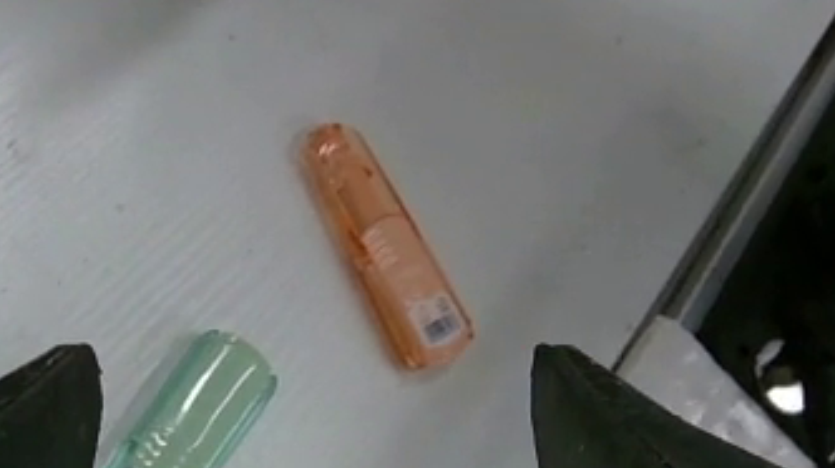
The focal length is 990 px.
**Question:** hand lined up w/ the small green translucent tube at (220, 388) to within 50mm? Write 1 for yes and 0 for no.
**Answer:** 0

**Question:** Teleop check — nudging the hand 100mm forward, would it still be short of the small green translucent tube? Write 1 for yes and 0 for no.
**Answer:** 0

